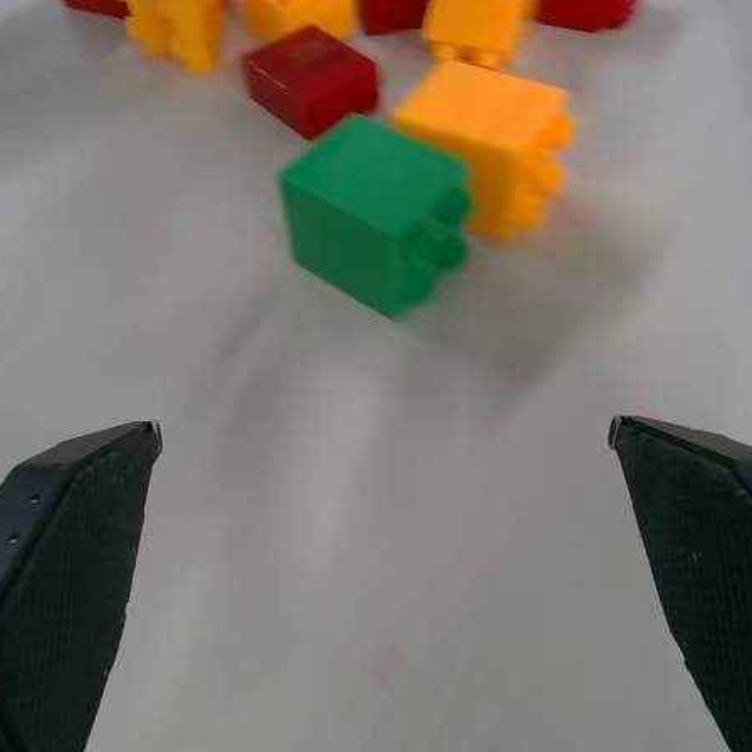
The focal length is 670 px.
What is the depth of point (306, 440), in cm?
15.6
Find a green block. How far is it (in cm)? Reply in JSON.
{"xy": [376, 200], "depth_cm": 15.9}
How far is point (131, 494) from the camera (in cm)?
9.0
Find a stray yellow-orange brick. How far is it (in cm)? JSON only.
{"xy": [499, 121], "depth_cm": 17.3}
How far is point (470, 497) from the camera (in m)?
0.14
